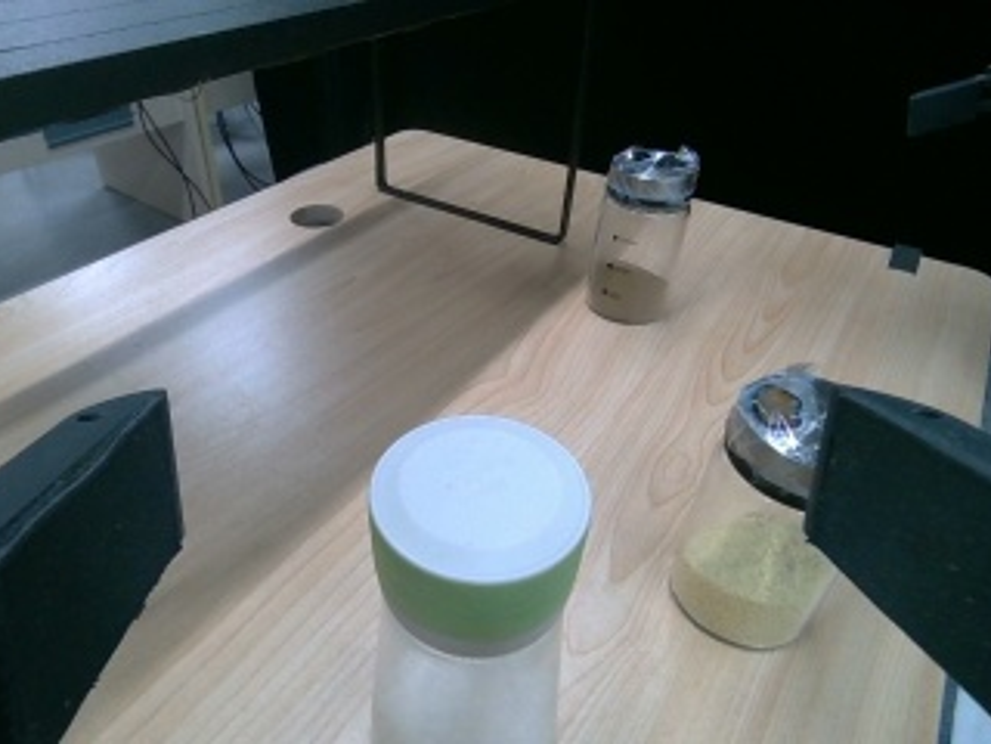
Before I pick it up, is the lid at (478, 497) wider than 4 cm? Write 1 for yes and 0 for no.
1
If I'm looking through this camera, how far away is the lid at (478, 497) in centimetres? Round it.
Roughly 20 cm.
